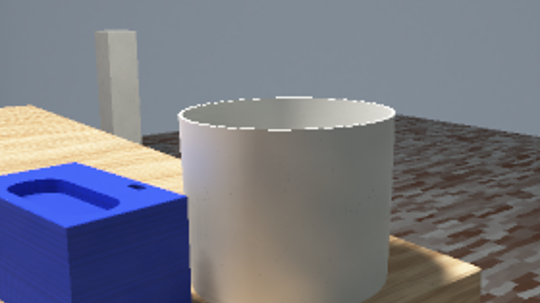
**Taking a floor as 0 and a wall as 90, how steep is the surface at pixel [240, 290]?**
Around 88 deg

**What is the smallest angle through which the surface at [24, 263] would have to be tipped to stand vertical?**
Around 0 deg

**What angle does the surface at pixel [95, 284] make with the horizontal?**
Around 90 deg

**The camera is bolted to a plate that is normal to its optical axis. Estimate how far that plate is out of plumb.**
Around 12 deg

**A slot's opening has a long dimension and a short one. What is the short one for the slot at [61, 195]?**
Around 1.5 inches

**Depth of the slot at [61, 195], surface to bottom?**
Around 0.4 inches

